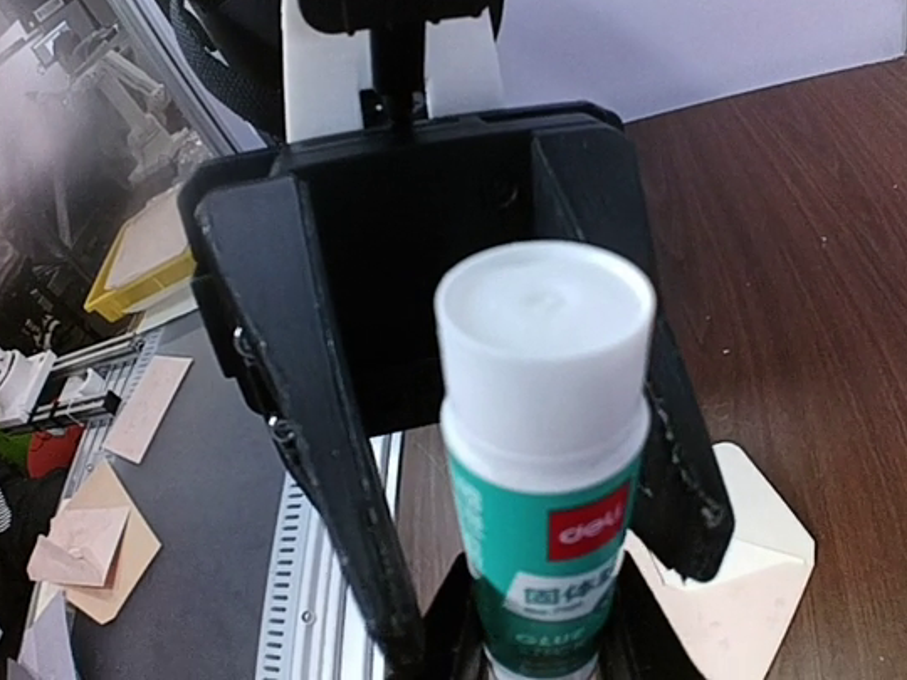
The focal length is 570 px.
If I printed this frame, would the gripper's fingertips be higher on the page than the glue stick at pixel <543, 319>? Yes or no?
No.
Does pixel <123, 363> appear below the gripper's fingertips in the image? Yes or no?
No.
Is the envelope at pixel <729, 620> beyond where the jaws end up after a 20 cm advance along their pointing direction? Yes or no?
no
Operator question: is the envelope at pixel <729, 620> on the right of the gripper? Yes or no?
yes
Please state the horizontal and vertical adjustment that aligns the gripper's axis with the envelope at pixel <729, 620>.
Go 13 cm right and 24 cm down.
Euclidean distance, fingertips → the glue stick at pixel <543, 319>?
I'd put it at 7 cm.
